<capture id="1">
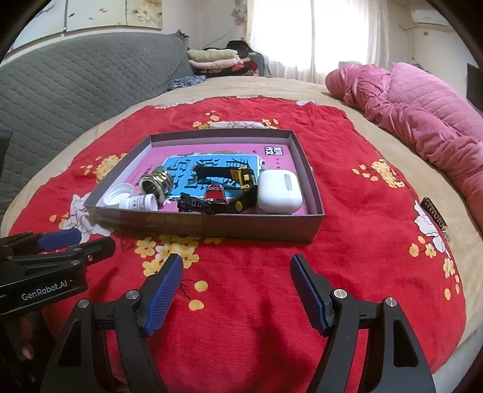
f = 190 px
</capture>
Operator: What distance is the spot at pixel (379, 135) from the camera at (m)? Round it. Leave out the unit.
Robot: 0.47
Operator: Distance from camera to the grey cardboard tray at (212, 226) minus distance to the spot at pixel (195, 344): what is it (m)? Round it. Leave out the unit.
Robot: 0.07
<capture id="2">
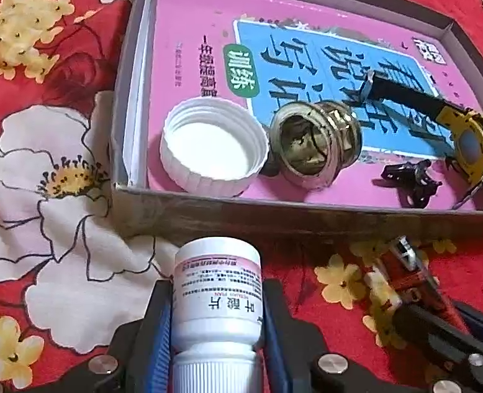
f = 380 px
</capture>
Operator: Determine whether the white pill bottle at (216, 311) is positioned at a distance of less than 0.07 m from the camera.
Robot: no
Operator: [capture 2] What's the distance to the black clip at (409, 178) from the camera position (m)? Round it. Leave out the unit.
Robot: 0.21
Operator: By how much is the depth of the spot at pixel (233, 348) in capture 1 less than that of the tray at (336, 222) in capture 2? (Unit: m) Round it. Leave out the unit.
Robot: 0.06
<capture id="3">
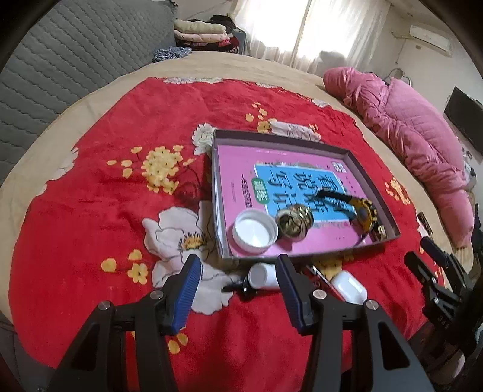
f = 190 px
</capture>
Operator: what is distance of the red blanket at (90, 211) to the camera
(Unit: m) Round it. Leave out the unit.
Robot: 0.18
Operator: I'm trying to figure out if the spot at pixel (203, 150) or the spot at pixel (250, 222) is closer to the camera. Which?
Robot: spot at pixel (250, 222)
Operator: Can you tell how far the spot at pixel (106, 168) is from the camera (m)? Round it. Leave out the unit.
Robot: 0.22
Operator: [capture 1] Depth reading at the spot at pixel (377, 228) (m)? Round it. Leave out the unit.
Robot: 0.19
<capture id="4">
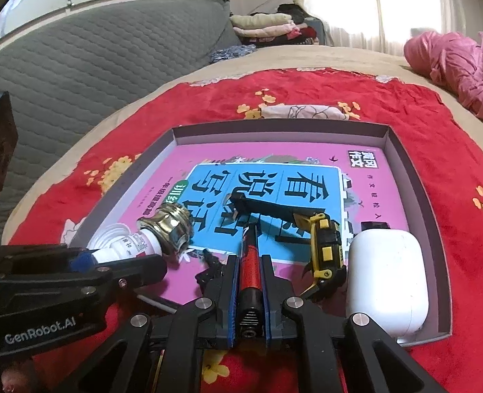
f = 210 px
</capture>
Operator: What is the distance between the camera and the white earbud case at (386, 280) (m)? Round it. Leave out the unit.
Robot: 0.07
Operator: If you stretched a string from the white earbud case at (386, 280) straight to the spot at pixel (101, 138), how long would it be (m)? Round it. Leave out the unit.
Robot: 0.64
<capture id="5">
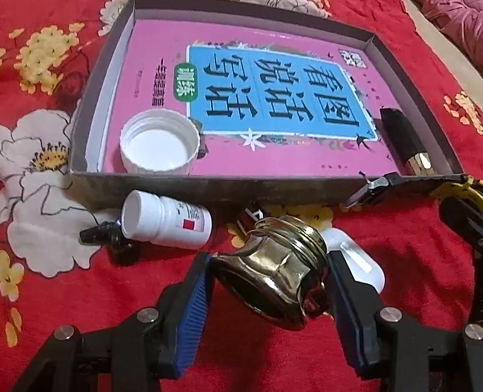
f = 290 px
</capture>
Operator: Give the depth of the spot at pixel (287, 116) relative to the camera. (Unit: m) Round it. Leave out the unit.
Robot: 0.23
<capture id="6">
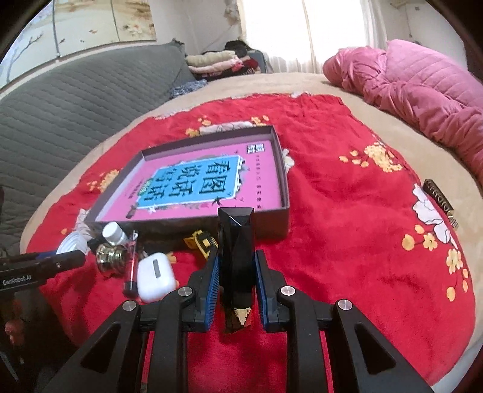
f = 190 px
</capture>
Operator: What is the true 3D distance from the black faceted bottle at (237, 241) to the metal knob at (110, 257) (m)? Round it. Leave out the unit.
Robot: 0.17
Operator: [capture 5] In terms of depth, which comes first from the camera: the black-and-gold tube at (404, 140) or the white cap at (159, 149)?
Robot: white cap
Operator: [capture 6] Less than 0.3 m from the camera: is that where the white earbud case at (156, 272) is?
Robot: yes
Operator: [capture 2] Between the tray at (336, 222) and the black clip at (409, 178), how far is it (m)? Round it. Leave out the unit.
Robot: 0.07
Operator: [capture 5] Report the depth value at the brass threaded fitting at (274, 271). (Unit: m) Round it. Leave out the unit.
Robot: 0.10
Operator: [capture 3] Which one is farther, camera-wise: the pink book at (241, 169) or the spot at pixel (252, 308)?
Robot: pink book at (241, 169)
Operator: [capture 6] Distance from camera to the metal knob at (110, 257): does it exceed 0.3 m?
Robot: no
